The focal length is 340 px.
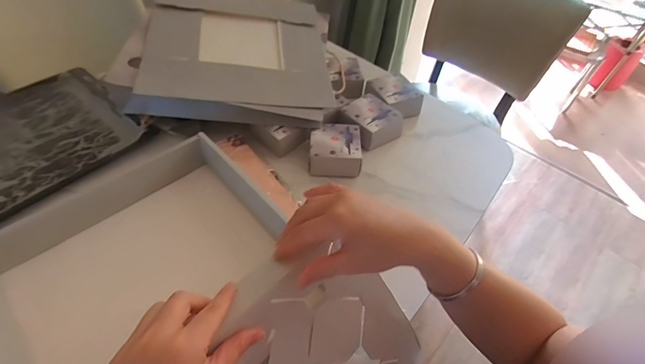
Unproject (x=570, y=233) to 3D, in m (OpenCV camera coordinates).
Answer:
(1.008, 0.210, 1.368)

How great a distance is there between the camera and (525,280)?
1.238 metres

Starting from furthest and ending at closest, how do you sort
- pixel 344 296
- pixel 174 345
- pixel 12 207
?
pixel 12 207 → pixel 344 296 → pixel 174 345

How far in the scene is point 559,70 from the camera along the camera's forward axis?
1902 mm

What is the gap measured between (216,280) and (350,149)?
12.26 inches

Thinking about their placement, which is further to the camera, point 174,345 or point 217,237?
point 217,237

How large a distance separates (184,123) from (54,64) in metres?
0.499

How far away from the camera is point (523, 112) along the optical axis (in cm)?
183.6

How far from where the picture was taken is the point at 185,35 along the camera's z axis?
60.1 cm

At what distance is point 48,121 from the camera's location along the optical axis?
24.24 inches

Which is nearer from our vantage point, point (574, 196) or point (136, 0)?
point (136, 0)

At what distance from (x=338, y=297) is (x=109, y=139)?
19.39 inches

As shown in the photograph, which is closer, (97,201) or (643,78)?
(97,201)

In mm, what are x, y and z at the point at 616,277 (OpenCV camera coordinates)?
(1042, 339, 1194)

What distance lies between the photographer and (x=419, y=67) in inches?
66.98

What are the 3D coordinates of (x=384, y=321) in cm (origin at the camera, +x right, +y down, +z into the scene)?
(7.6, 16.9, 40.7)

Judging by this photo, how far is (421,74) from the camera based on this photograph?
5.623 ft

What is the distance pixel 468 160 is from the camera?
1.994ft

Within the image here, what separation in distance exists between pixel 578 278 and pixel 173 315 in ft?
4.645

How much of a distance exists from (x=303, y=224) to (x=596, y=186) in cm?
165.5

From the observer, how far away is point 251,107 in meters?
0.574

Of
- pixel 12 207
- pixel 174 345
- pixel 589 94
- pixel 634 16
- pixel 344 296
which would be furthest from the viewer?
pixel 589 94

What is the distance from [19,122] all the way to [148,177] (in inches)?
11.33
